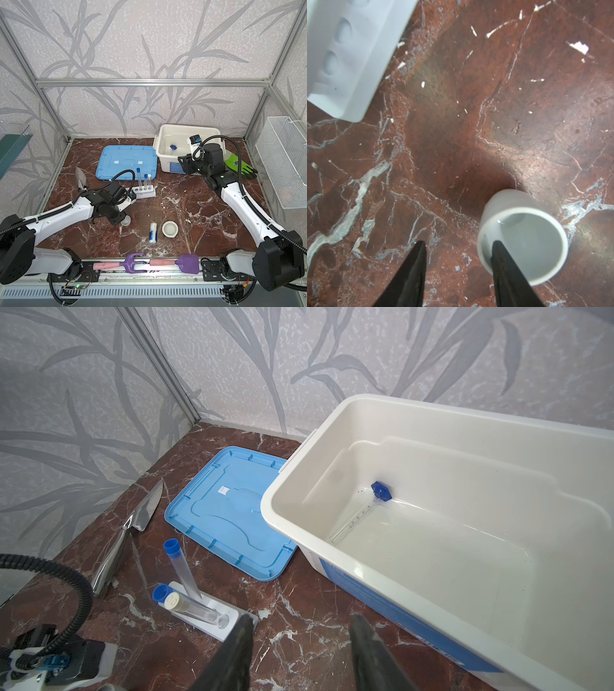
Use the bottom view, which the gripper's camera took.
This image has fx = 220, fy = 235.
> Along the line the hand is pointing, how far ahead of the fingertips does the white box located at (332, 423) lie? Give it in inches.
9.9 in
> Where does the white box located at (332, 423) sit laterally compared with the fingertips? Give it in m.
right 0.050 m
